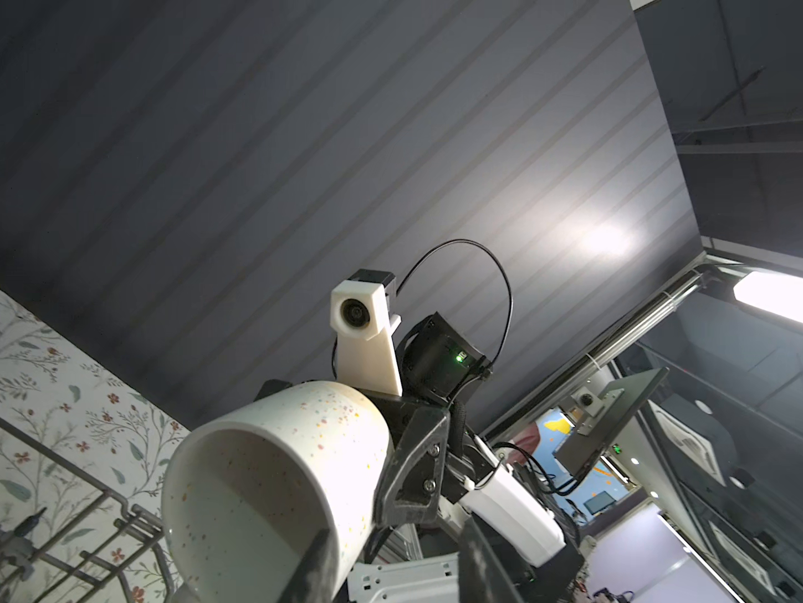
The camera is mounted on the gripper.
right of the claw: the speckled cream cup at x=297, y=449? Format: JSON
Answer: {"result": false}
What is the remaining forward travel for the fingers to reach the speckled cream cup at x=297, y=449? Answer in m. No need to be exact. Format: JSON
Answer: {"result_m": 0.05}
